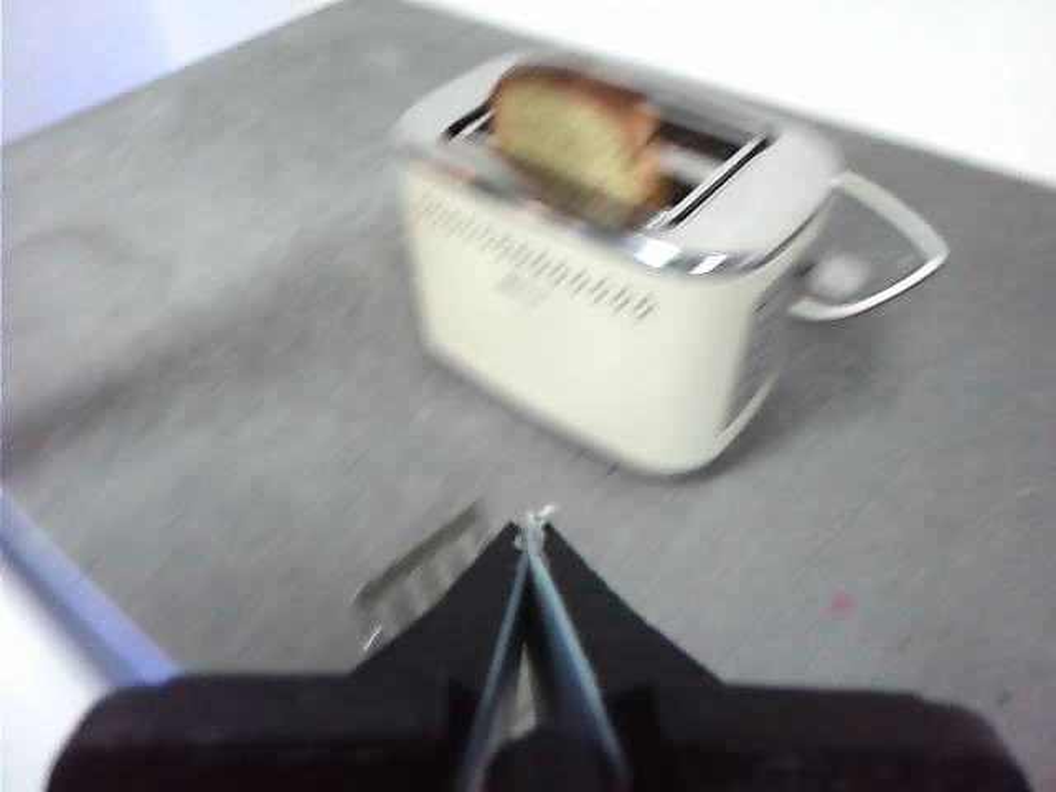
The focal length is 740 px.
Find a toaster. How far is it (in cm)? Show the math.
Location: (629, 334)
Endpoints: (400, 125), (782, 334)
Size in pixels = √((782 - 400)² + (334 - 125)²) = 435 px
Real size ≈ 25.8 cm
Depth = focal length × real size / size in pixels = 740 × 25.8 / 435 = 43.9 cm
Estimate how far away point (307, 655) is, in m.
0.414
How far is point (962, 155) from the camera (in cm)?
74.7
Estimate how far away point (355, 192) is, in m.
0.727
